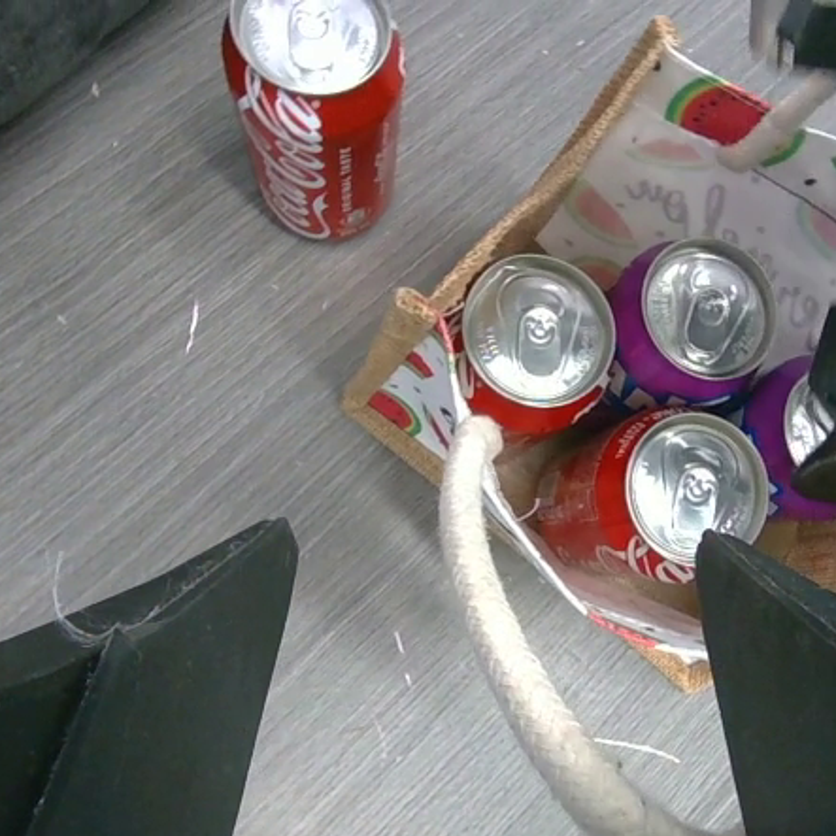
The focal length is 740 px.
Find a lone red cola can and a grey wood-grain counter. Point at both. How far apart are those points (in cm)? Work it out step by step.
Lone red cola can: at (312, 97), depth ≈ 24.9 cm
Grey wood-grain counter: at (129, 378), depth ≈ 33.2 cm
Offset in the image plane ≈ 13.6 cm
Depth offset = 33.2 - 24.9 = 8.3 cm
Total distance = sqrt(offset in the image plane^2 + depth offset^2) = sqrt(13.6^2 + 8.3^2) = 15.9 cm
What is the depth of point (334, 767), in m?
0.33
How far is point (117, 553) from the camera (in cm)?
32.2
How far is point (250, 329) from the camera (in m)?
0.35
